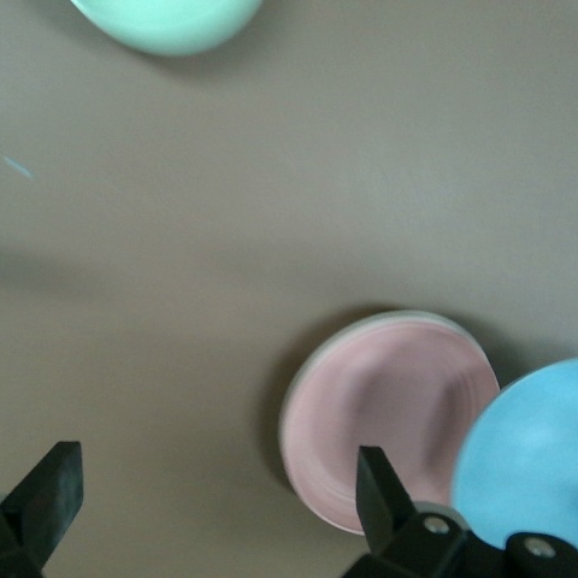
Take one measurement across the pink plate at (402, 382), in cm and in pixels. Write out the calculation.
Real span ~ 19.6 cm
Edge pixels: (333, 524), (429, 313)
Span in pixels = sqrt((429 - 333)**2 + (524 - 313)**2) = 232 px
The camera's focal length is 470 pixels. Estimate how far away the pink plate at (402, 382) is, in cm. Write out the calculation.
Distance = focal length * real span / span in pixels = 470 * 19.6 / 232 = 39.7 cm
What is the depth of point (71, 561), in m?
0.41
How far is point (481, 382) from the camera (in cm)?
39.1
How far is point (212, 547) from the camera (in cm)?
43.2
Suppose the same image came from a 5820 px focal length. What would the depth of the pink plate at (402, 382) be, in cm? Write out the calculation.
Distance = focal length * real span / span in pixels = 5820 * 19.6 / 232 = 491.7 cm
